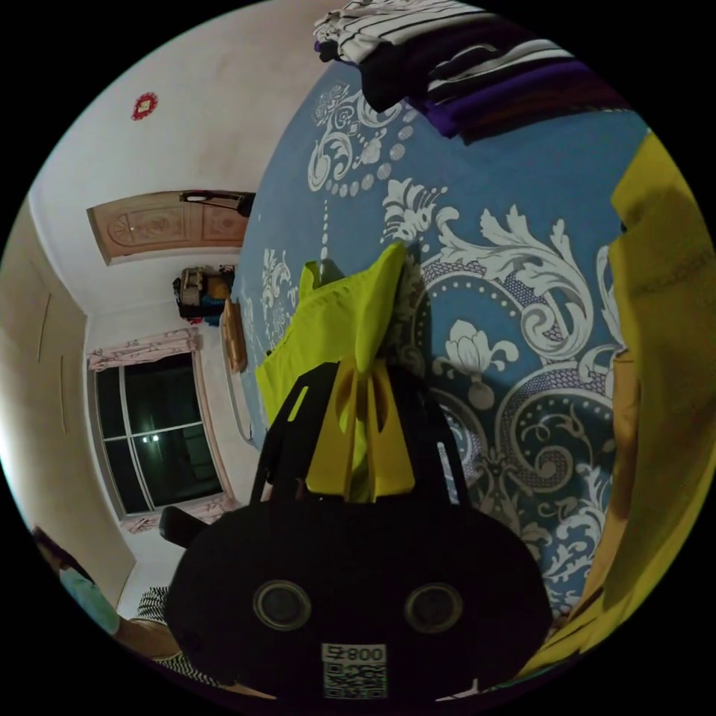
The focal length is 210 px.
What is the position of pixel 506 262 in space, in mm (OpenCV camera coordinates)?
(108, -76, 123)

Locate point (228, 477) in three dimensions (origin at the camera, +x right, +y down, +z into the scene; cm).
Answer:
(-263.6, 224.6, 329.4)

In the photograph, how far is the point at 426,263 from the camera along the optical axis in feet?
0.585

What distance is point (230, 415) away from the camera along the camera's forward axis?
3.523m

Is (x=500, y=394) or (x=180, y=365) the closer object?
(x=500, y=394)

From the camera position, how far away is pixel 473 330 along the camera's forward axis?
6.19 inches

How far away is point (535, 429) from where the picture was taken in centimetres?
12.4

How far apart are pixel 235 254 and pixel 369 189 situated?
3922 mm

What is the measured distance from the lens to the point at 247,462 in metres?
3.545

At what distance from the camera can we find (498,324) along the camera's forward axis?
0.140m

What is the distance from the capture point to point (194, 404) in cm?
335.3

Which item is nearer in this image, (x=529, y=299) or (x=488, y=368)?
(x=529, y=299)

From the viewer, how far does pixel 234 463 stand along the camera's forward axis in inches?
134.00

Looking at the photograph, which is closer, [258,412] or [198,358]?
[258,412]

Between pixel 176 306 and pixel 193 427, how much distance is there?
2.427m

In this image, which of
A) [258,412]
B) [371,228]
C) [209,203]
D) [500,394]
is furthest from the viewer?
[209,203]

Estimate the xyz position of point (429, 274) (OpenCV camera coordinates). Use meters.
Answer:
(0.063, -0.084, 0.179)

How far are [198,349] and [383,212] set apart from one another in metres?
4.515

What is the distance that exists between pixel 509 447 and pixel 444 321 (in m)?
0.125

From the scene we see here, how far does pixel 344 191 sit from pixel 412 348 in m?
0.259

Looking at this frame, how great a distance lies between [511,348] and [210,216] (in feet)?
12.018

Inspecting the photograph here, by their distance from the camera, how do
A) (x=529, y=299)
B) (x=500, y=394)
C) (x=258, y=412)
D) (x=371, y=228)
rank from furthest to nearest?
(x=258, y=412)
(x=371, y=228)
(x=500, y=394)
(x=529, y=299)

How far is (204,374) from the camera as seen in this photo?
11.178 ft
